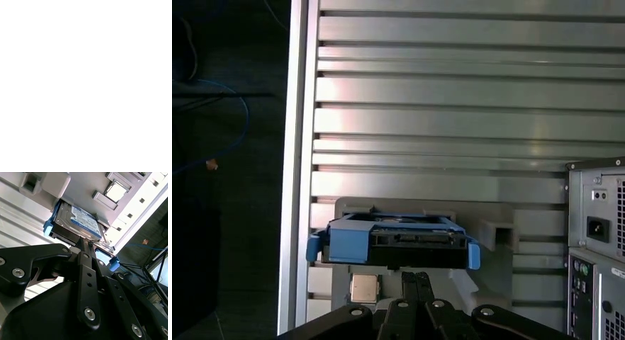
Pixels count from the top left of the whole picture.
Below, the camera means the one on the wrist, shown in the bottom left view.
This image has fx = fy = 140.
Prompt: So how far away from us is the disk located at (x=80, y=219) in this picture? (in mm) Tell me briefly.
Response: The distance from the camera to the disk located at (x=80, y=219) is 231 mm.

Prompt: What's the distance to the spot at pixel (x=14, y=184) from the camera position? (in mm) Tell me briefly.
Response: The depth of the spot at pixel (x=14, y=184) is 277 mm.

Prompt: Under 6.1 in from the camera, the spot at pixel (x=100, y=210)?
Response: no

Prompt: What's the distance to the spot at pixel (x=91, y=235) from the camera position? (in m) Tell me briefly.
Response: The spot at pixel (x=91, y=235) has a depth from the camera of 0.203 m.

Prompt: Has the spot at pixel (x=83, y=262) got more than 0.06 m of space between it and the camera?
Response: yes

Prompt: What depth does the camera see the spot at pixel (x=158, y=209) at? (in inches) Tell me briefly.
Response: The spot at pixel (x=158, y=209) has a depth from the camera of 44.5 in.

